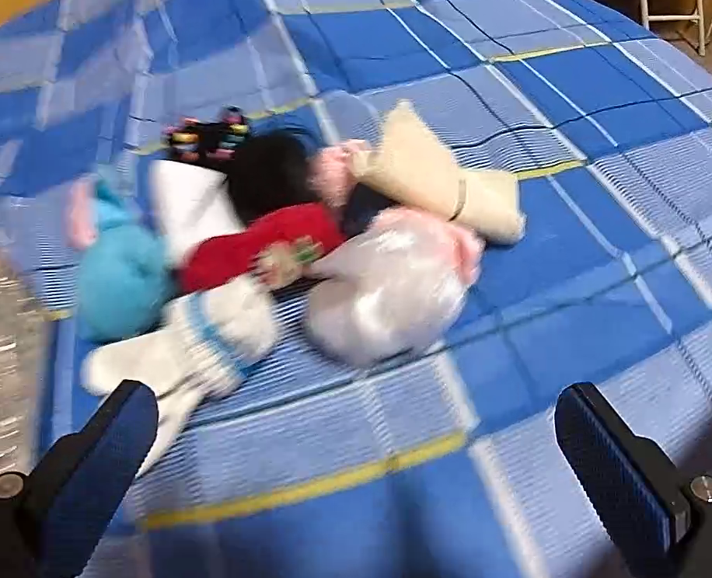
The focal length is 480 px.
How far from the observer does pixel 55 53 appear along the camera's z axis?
575 millimetres

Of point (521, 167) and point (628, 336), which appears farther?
point (521, 167)

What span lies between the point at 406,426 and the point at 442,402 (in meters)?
0.022

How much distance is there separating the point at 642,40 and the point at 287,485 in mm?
577

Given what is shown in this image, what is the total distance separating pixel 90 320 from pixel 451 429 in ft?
0.669

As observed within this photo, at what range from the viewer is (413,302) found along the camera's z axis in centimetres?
21.3

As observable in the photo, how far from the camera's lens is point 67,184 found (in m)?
0.368

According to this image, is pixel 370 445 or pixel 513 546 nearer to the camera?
pixel 513 546

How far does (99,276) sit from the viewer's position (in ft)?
0.762

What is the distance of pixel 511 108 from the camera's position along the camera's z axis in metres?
0.366

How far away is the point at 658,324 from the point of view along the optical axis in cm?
23.9

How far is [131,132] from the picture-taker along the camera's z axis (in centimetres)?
39.4

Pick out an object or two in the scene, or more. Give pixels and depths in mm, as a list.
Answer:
- blue checked cloth (592, 136): 340 mm

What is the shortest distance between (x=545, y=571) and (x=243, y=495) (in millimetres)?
145

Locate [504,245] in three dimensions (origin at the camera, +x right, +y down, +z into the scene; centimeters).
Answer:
(9.1, -2.5, 28.3)

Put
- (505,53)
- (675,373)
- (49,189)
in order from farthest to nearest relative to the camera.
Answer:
(505,53), (49,189), (675,373)

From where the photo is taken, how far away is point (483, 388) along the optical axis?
0.232 metres

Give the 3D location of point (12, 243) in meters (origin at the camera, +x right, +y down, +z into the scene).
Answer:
(-0.293, -0.031, 0.330)
